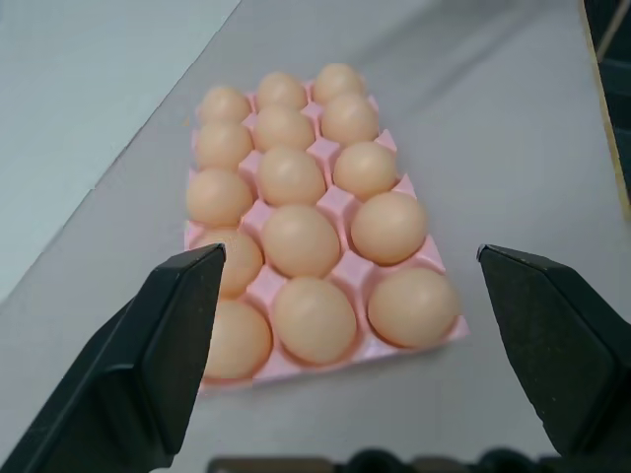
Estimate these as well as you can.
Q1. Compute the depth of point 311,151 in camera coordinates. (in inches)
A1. 9.7

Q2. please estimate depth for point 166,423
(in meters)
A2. 0.066

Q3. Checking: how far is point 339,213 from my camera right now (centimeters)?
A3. 21.7

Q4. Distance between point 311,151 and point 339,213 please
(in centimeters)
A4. 5.4

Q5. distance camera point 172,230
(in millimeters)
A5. 264

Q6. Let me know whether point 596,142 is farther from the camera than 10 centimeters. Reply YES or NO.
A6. YES

